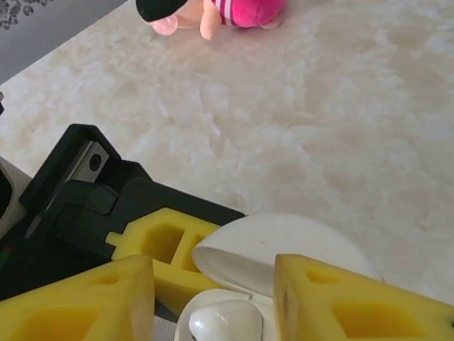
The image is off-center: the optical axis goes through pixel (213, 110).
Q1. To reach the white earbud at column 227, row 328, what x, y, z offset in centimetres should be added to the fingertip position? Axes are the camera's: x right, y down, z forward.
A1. 0.3, 1.5, 0.9

